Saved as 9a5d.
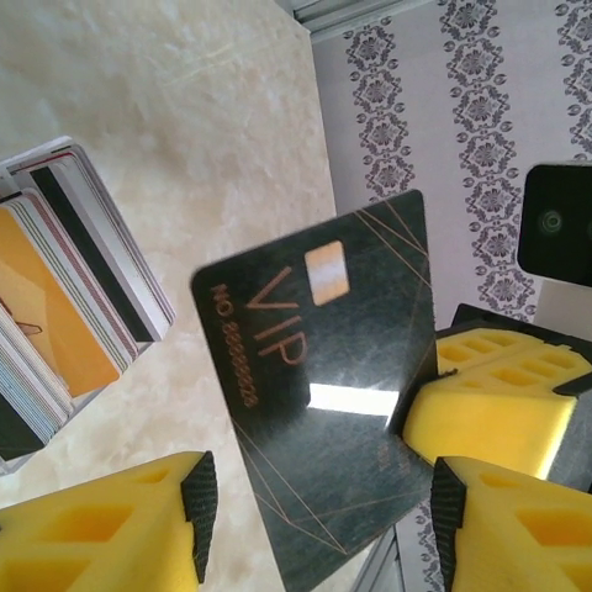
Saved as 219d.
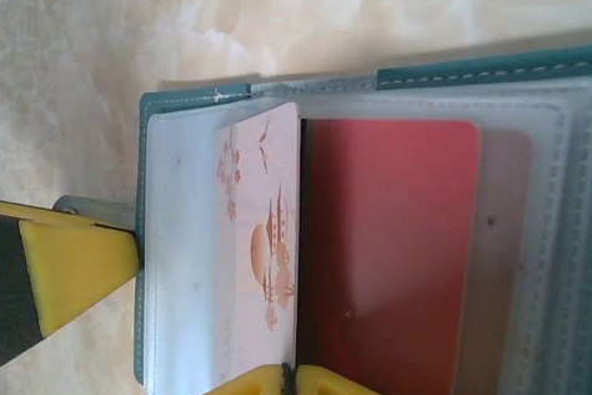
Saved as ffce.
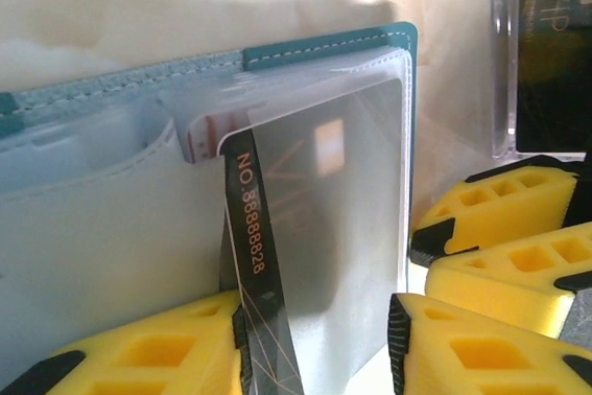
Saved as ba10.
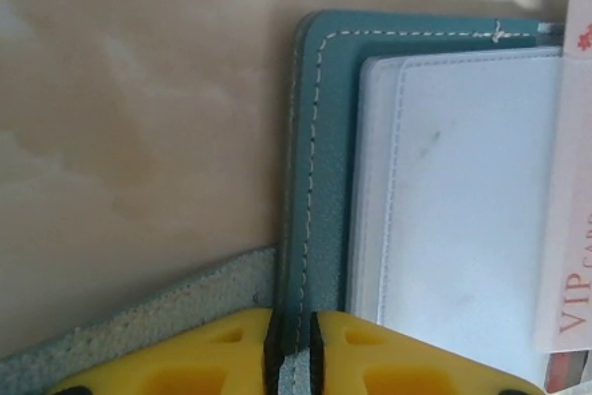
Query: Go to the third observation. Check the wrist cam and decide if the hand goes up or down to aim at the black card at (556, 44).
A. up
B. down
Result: A
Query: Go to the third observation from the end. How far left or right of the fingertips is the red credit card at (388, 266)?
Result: 18 mm to the right
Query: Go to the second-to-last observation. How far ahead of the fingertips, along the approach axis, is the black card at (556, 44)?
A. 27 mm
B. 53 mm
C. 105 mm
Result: C
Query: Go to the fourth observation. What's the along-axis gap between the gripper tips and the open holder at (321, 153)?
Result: 8 mm
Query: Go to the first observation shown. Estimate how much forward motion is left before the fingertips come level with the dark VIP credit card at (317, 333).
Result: 14 mm
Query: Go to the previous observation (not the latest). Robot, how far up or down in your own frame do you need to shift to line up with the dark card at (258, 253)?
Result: 20 mm up
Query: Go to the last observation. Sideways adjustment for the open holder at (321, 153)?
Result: 4 mm to the right
